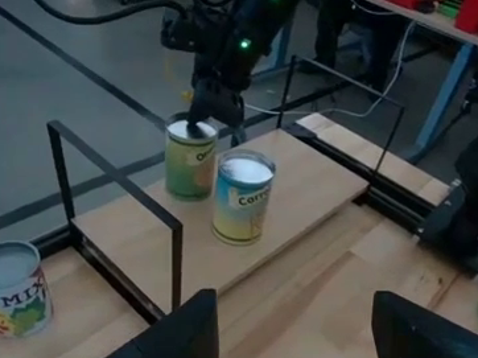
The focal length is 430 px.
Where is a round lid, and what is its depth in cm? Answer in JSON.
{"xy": [5, 262], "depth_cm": 42.3}
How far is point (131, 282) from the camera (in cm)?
47.5
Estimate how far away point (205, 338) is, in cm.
8.6
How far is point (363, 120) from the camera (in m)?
2.76
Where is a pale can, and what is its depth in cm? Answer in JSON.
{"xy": [190, 140], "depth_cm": 52.1}
